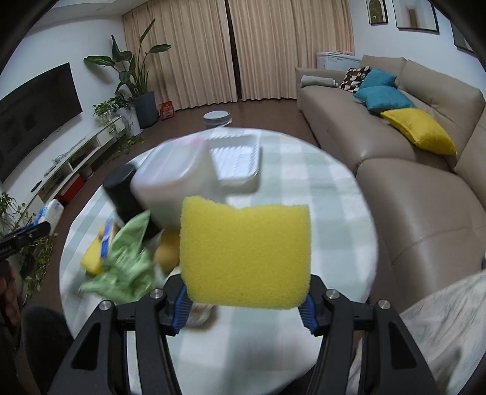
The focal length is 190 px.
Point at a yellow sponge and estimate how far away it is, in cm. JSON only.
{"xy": [244, 254], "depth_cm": 8.5}
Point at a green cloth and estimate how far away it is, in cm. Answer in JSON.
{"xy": [128, 261], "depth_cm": 18.2}
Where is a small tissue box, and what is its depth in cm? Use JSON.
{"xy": [107, 240], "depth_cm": 22.2}
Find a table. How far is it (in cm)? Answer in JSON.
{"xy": [331, 194], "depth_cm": 30.5}
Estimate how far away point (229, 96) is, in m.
2.502
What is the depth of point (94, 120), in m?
1.604
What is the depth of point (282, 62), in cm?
199.9
